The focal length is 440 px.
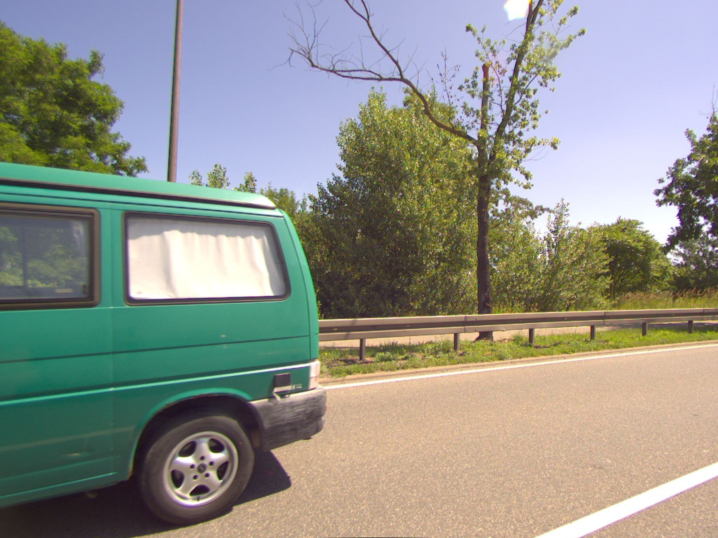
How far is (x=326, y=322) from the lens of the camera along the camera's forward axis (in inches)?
119

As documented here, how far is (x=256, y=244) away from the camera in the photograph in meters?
2.97

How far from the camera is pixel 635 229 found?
77.1 feet

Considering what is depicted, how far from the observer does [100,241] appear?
247 cm

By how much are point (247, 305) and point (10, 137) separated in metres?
16.2

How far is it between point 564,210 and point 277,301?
58.7 ft

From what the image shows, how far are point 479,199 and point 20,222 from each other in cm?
867

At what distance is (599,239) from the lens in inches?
969

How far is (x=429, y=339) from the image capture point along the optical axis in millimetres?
9619

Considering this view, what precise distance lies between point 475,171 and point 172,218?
717 cm

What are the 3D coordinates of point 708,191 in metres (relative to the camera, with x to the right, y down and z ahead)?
(12.28, -2.63, 14.98)

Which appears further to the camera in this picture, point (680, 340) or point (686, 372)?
point (680, 340)

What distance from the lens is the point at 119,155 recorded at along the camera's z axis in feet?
57.4

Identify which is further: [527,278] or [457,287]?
[527,278]

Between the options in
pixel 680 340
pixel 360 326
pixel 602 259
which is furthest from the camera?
pixel 602 259

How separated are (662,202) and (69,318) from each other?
63.1 ft

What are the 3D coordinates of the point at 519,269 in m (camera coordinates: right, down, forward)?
(6.20, 0.02, 16.79)

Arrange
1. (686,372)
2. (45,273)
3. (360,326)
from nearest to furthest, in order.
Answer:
(45,273) → (360,326) → (686,372)

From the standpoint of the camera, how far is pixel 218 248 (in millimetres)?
2764

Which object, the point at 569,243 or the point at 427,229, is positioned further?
the point at 569,243

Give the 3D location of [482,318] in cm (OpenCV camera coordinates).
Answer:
(231, 88, 810)

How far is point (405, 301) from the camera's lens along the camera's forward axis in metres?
14.0

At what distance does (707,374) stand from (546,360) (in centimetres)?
237
